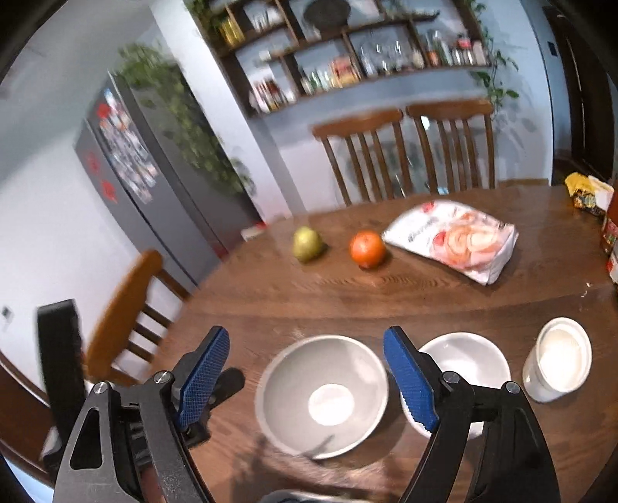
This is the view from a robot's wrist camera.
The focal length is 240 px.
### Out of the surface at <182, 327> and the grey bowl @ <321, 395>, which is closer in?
grey bowl @ <321, 395>

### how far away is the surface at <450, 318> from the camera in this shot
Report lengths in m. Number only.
0.262

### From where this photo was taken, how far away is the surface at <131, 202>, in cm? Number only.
111.6

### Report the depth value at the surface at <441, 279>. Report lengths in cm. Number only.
31.0

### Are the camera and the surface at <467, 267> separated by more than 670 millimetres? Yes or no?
no

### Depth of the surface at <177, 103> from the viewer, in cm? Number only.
89.7

